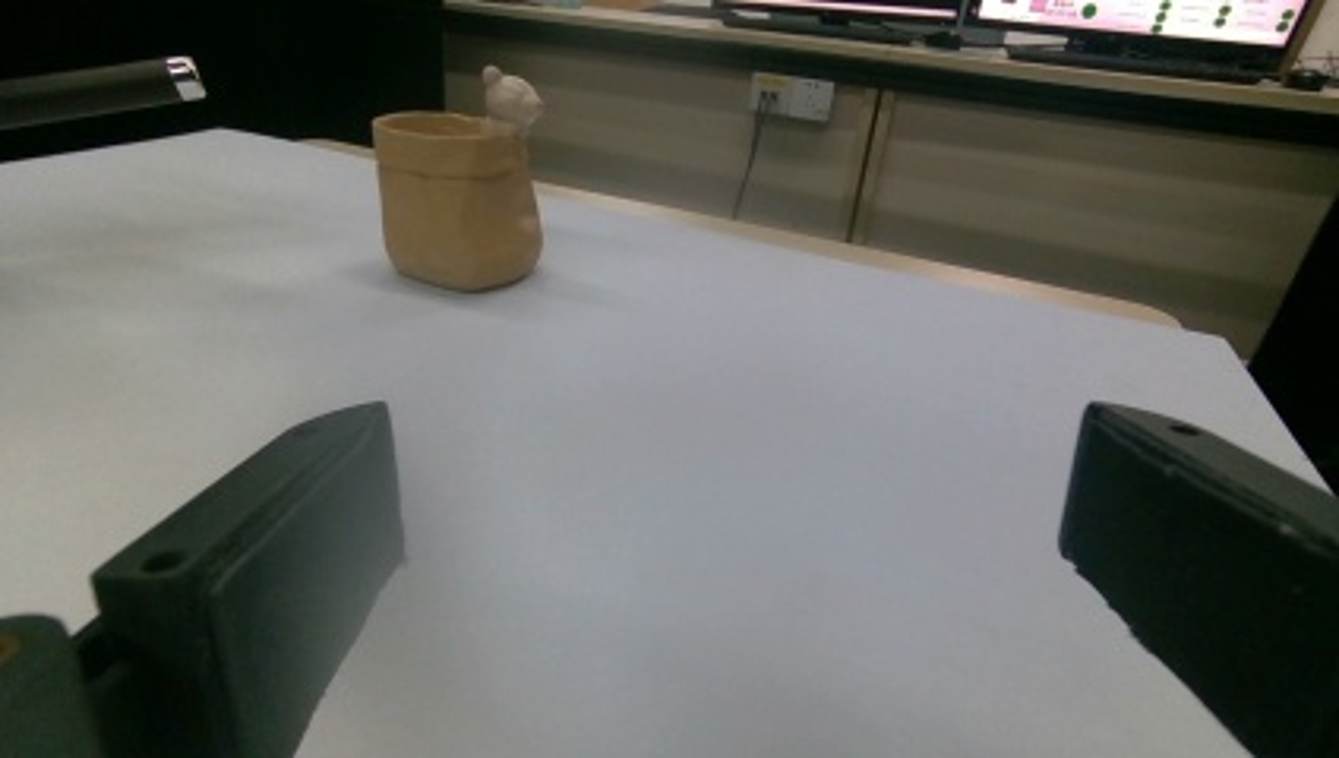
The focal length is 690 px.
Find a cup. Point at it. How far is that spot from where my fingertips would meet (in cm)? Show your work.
Where the fingertips would meet: at (722, 417), depth ≈ 11.2 cm
Cup: at (456, 197), depth ≈ 33.4 cm
Forward = object depth - fingertip depth = 33.4 - 11.2 = 22.2 cm
Right of the fingertips ≈ -11.2 cm
Down from the fingertips ≈ -9.4 cm
Distance = sqrt(forward^2 + right^2 + down^2) = sqrt(22.2^2 + (-11.2)^2 + (-9.4)^2) = 26.6 cm
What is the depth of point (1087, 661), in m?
0.183
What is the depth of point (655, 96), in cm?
154.8
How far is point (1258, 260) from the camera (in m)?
1.260
